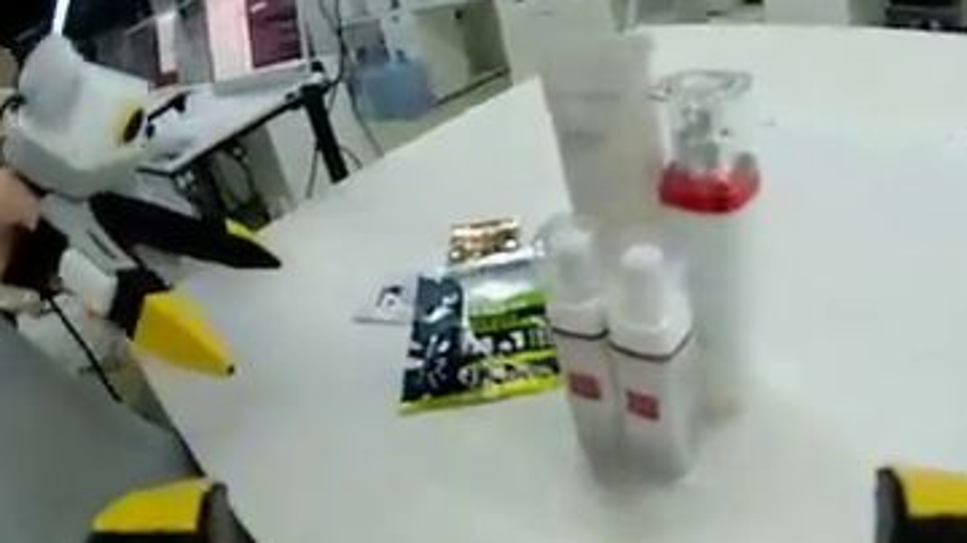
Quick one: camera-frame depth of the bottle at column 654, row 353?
about 20.4 cm

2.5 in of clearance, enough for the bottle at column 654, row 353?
yes

